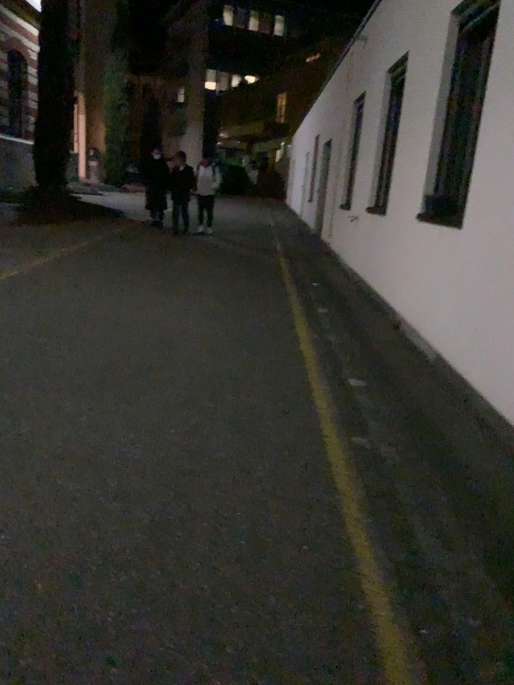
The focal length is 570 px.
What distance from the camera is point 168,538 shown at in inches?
86.6

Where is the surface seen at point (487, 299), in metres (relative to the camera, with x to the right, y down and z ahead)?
(1.49, -0.23, 3.67)

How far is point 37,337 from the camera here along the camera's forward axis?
14.2ft

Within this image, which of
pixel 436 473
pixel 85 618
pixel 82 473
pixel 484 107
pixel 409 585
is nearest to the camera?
pixel 85 618

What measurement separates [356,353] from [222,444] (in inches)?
77.7

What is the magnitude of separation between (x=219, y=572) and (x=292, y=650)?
0.41m

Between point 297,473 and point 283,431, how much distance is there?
474 millimetres

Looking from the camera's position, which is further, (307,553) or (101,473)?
(101,473)

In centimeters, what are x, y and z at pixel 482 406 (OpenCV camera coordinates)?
(141, 45, 355)

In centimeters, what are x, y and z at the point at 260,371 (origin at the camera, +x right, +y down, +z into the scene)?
(3, 27, 413)

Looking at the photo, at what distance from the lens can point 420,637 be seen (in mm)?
1857

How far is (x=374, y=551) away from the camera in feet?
7.37

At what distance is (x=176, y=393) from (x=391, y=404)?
4.51 feet

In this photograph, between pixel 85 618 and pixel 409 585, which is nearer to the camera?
pixel 85 618

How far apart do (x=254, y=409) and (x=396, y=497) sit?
1.12 m

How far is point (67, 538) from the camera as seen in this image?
213 centimetres

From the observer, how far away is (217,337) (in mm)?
4816

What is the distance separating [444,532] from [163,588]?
1.17 m

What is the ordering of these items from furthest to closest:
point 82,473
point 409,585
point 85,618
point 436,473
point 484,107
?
point 484,107 → point 436,473 → point 82,473 → point 409,585 → point 85,618

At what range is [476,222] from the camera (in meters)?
3.89

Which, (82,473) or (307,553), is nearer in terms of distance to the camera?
(307,553)

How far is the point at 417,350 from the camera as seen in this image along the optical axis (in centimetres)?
477

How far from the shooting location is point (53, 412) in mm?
3166
